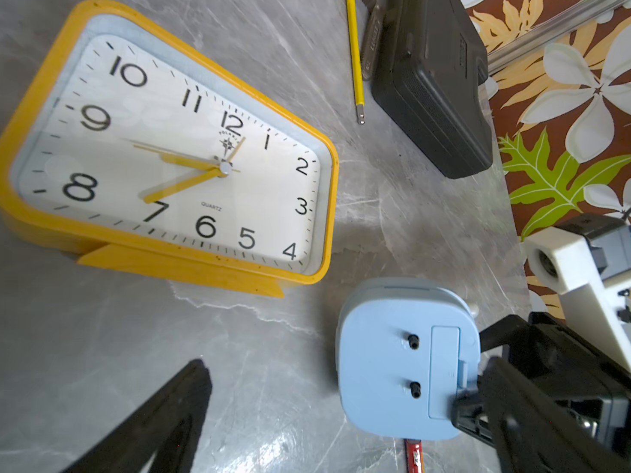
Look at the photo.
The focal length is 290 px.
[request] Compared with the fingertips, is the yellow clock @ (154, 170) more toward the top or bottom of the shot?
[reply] The yellow clock @ (154, 170) is nearer the top of the shot than the fingertips.
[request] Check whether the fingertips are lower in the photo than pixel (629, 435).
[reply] No.
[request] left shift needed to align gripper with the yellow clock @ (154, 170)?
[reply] Yes
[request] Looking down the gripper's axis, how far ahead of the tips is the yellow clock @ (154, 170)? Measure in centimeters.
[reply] The yellow clock @ (154, 170) is 6.5 centimeters ahead.
